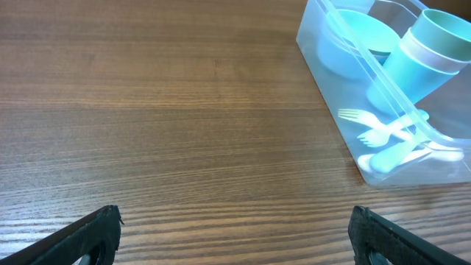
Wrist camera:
Is the green cup leftward or rightward of the gripper?
[A] right
[B] left
=> A
In the image seen by the wrist camera, must the arm shift upward or downward to aim at the green cup?
[A] down
[B] up
=> B
